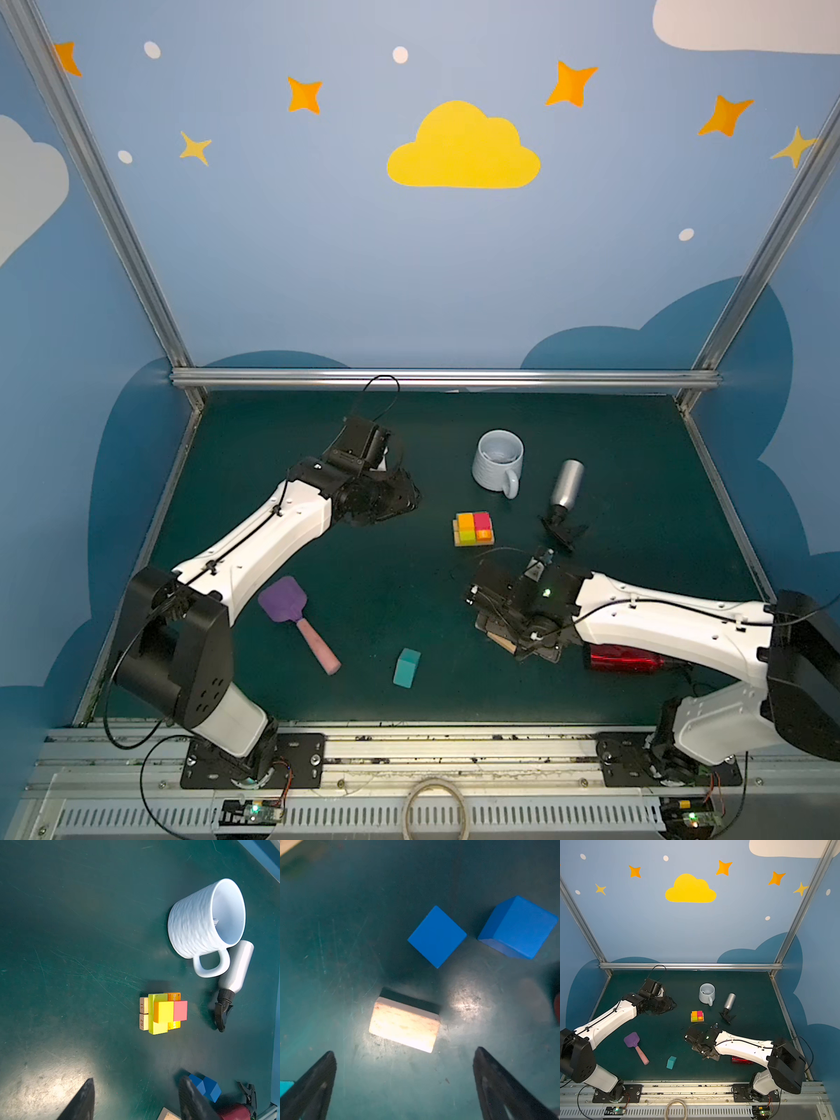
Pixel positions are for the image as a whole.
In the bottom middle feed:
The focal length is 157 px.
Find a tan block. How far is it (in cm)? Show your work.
Position in the image: (404, 1024)
Edges: (372, 1013), (436, 1034)
Apparent span = √((436 - 372)² + (1034 - 1013)²) = 67 px
Real span ≈ 5.9 cm
Depth = focal length · real span / apparent span = 157 · 5.9 / 67 = 13.8 cm
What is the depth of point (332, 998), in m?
0.159
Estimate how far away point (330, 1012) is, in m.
0.162
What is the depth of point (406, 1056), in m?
0.158
